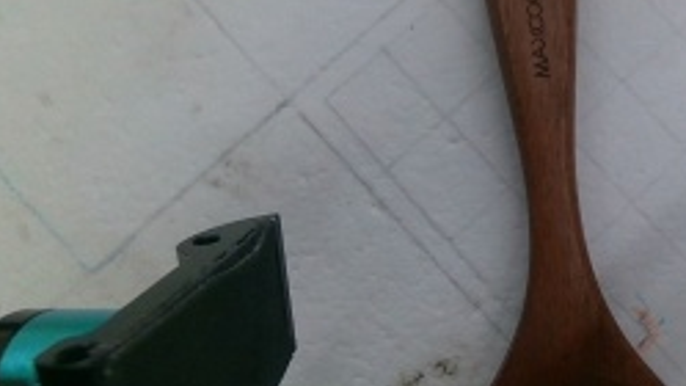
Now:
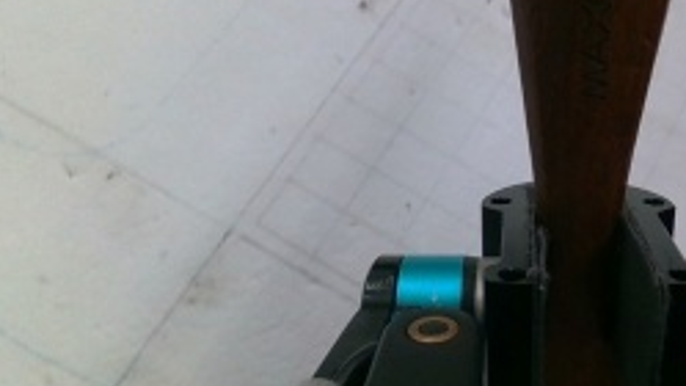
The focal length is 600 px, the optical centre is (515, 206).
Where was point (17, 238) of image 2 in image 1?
[28, 35]
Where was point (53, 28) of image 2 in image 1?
out of view
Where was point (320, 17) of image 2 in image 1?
out of view
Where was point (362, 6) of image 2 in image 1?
out of view
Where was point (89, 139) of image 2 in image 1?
out of view
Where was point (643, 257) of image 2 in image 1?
on the gripper
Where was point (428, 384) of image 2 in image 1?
on the gripper
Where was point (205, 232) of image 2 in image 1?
[255, 94]
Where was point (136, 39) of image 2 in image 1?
out of view
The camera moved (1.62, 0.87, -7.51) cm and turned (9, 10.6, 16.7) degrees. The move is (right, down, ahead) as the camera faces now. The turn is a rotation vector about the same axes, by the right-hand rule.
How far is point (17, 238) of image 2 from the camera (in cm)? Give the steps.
Same point in image 1: (28, 35)
Lens distortion: small
Corrected for the turn = (28, 35) rotated by (-9, -10.6, -16.7) degrees = (-203, 298)
Parallax in x = -203 - 17 = -220 px
Pixels from centre = -203 - 515 = -718 px
Depth = (focal length * move right - pixels from centre * move ahead) / parallax = (600 * 1.62 - (-718) * (-7.51)) / (-220) = (972 - 5392.18) / (-220) = -4420.18 / (-220) = 20.1 cm
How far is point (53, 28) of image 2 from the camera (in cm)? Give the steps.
Same point in image 1: out of view, so can't triangulate
Depth by eye: about 22.5 cm
